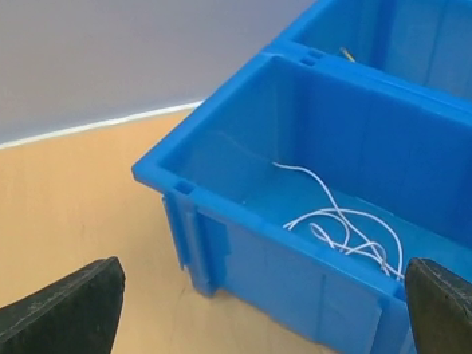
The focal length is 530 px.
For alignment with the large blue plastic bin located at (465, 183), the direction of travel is right.
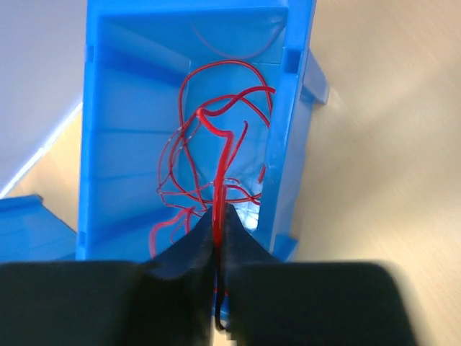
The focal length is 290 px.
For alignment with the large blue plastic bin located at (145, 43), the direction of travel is left.
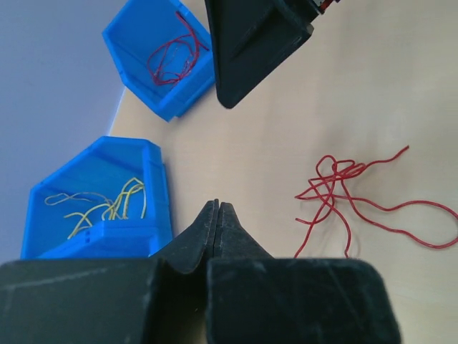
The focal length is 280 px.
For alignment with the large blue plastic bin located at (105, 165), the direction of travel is left.
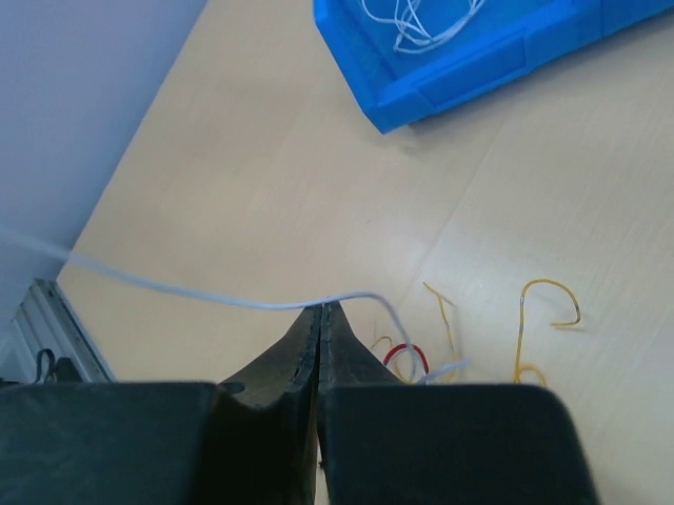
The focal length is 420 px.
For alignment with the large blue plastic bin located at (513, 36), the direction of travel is right.
